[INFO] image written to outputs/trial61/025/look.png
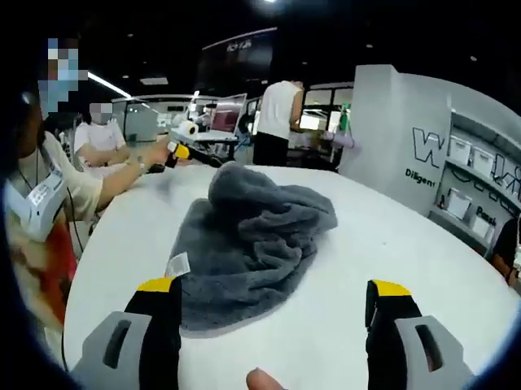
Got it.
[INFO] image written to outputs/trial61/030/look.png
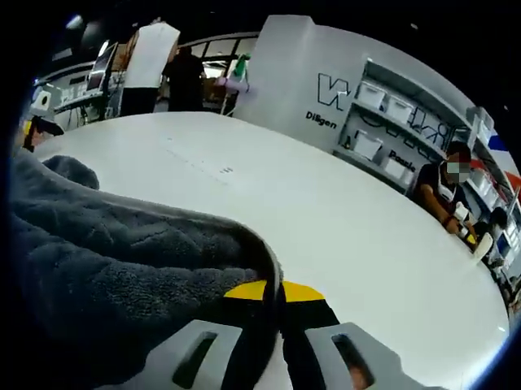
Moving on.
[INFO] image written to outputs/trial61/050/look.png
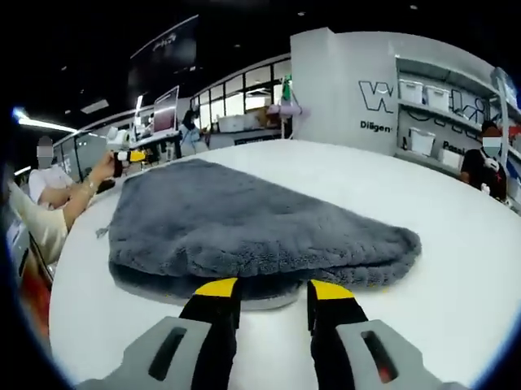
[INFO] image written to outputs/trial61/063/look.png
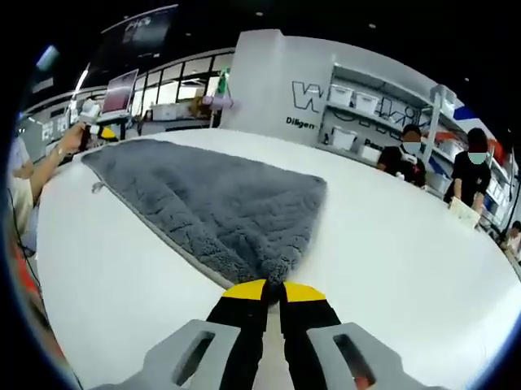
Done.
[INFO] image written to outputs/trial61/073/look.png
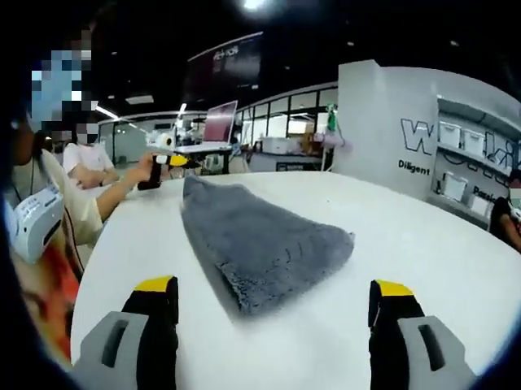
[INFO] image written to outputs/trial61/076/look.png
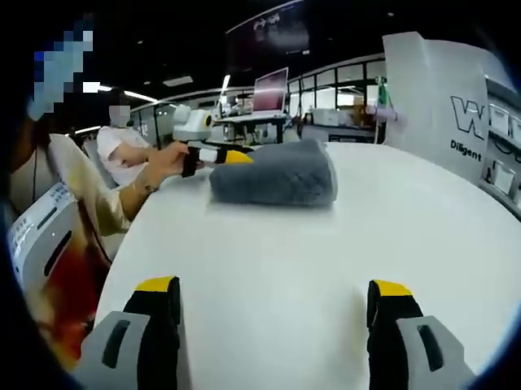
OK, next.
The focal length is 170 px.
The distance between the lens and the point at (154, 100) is four hundred twenty-one centimetres.
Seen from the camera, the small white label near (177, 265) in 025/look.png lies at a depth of sixteen centimetres.
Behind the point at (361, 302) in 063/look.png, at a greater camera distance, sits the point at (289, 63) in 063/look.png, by one hundred ninety-nine centimetres.
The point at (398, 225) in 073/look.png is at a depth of thirty-six centimetres.
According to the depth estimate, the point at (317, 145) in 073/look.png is two hundred seventy-three centimetres from the camera.
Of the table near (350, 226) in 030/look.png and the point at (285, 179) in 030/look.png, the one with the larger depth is the point at (285, 179) in 030/look.png.
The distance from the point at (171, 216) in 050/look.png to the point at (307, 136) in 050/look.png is two hundred seventy-eight centimetres.
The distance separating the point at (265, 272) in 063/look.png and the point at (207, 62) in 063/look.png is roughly four hundred seventy centimetres.
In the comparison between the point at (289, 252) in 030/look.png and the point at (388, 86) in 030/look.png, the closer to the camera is the point at (289, 252) in 030/look.png.
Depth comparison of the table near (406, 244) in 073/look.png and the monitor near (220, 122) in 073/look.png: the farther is the monitor.
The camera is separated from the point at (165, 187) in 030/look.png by eighteen centimetres.
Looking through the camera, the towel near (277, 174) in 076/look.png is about twenty-two centimetres away.
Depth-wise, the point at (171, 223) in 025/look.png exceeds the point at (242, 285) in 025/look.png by twelve centimetres.
